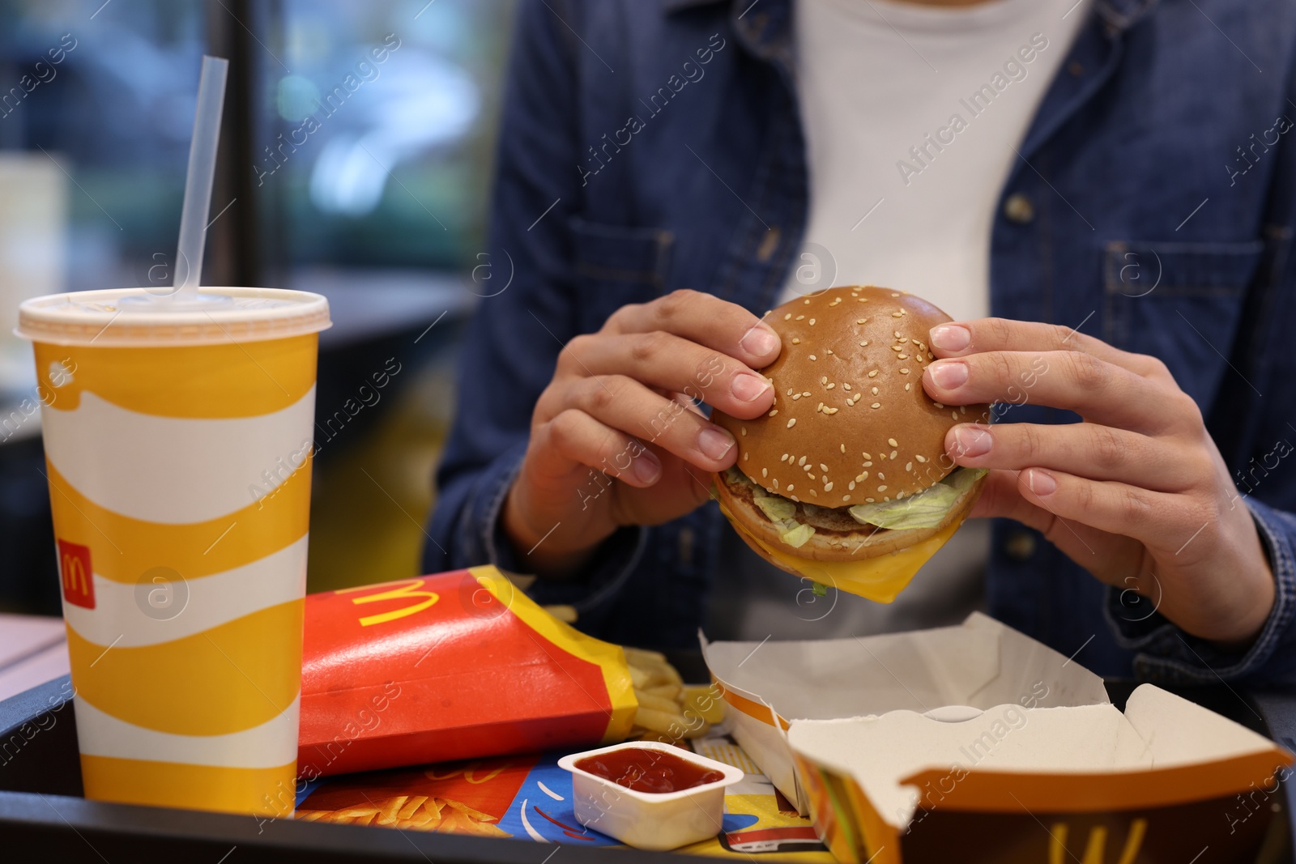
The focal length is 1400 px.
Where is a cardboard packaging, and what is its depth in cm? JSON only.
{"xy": [884, 683], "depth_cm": 51.1}
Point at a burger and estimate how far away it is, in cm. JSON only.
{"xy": [849, 447], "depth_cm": 48.1}
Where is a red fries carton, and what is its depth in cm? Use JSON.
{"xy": [450, 675], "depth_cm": 47.0}
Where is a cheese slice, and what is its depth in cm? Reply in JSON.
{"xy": [861, 572], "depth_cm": 49.4}
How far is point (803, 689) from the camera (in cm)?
50.8
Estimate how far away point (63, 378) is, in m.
0.376
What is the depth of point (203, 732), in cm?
39.5
